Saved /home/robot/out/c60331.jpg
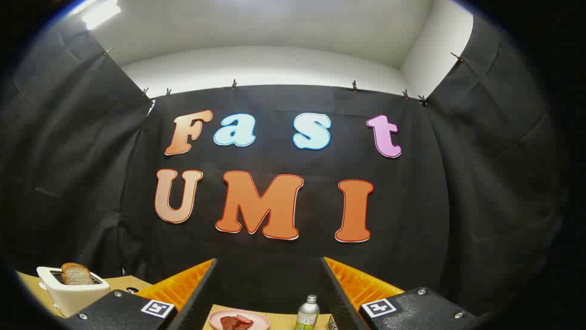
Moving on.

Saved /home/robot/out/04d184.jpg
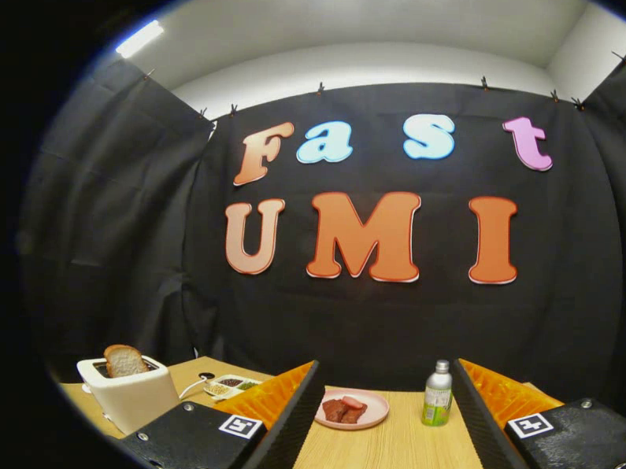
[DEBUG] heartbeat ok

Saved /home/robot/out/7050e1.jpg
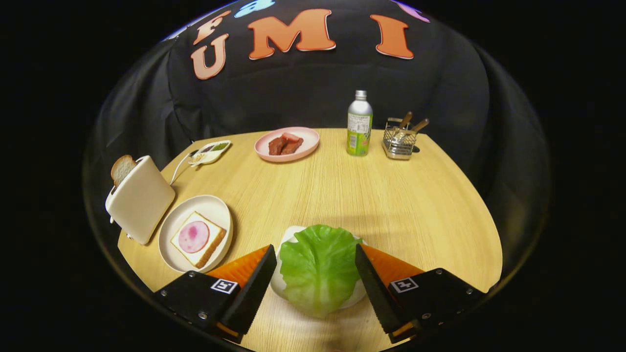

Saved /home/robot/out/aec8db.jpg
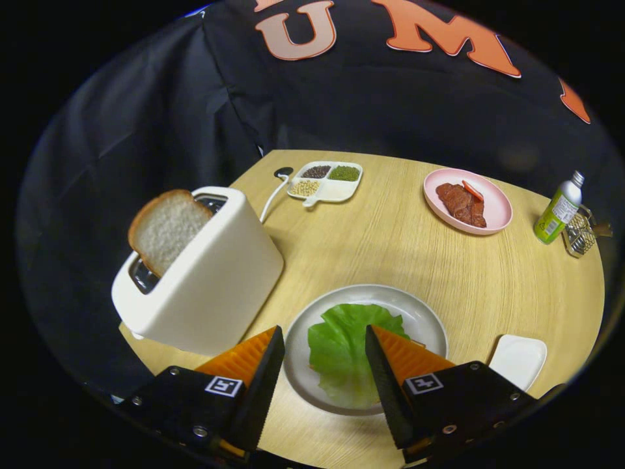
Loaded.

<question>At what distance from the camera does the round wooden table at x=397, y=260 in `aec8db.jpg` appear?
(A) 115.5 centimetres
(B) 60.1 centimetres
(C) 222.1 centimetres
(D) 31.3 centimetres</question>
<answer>(D) 31.3 centimetres</answer>
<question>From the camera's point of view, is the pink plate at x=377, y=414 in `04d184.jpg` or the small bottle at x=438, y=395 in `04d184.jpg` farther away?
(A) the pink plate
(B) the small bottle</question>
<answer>(A) the pink plate</answer>
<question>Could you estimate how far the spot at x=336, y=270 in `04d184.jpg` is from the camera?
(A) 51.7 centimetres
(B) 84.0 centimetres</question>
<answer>(B) 84.0 centimetres</answer>
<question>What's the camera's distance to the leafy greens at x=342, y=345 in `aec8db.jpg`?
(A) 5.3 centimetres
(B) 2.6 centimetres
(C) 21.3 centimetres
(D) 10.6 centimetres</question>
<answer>(C) 21.3 centimetres</answer>
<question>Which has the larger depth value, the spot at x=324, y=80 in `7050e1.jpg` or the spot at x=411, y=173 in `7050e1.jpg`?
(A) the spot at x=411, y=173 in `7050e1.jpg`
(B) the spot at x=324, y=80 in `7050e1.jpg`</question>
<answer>(B) the spot at x=324, y=80 in `7050e1.jpg`</answer>
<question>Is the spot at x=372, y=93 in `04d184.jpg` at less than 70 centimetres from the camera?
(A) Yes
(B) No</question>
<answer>(B) No</answer>
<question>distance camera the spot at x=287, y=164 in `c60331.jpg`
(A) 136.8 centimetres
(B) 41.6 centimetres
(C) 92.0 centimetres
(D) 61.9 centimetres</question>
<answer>(C) 92.0 centimetres</answer>
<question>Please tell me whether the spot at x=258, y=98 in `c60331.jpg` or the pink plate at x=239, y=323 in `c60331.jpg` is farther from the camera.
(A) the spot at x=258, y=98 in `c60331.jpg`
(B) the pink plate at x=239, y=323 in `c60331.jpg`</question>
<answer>(A) the spot at x=258, y=98 in `c60331.jpg`</answer>
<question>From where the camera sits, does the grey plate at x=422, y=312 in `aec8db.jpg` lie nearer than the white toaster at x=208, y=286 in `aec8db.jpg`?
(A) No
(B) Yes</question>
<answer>(A) No</answer>
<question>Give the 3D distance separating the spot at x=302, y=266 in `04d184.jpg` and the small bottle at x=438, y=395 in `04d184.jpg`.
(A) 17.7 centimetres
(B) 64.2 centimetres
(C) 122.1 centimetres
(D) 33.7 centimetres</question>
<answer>(B) 64.2 centimetres</answer>
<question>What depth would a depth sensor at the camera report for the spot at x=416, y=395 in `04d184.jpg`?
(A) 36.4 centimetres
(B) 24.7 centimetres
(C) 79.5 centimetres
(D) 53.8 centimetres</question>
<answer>(D) 53.8 centimetres</answer>
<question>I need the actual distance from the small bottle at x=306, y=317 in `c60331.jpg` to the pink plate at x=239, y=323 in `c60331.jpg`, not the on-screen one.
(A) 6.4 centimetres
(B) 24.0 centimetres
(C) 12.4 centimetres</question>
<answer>(B) 24.0 centimetres</answer>
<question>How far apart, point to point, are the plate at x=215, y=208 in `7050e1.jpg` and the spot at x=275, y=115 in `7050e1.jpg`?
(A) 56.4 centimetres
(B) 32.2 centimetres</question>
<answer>(A) 56.4 centimetres</answer>
